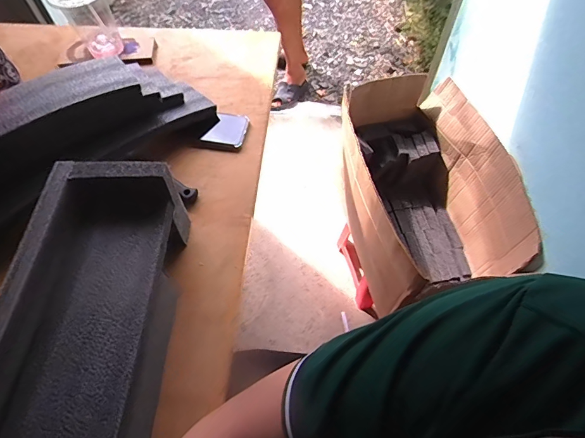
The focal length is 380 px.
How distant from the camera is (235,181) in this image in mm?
682

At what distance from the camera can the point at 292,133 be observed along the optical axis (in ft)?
5.675

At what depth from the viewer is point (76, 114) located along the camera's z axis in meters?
0.645

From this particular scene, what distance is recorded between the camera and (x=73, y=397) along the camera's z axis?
0.411 m

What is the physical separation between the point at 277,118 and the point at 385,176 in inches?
36.24

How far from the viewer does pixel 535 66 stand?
2.406 ft

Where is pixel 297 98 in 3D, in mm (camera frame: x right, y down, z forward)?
(27, -614, 1933)

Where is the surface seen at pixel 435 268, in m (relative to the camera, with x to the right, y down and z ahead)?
(0.371, 0.127, 0.983)

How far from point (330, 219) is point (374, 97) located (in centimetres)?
66.1

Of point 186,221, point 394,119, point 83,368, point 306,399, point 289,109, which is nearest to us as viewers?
point 306,399

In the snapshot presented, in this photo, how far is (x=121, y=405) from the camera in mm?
410

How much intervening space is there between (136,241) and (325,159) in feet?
3.935

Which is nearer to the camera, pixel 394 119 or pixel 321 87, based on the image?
pixel 394 119

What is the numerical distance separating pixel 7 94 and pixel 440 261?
97.9 centimetres

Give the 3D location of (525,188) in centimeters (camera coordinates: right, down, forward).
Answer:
(48.0, -6.2, 78.2)

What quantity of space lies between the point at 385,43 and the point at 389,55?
11.7 centimetres

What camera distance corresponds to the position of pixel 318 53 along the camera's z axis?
85.94 inches

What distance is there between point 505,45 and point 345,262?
0.820m

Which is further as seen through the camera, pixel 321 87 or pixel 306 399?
pixel 321 87

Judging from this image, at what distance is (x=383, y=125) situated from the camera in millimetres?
1020

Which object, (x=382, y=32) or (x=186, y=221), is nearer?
(x=186, y=221)

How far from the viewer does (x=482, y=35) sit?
42.29 inches

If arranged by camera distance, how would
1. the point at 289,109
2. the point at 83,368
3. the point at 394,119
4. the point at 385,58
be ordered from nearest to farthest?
the point at 83,368 → the point at 394,119 → the point at 289,109 → the point at 385,58
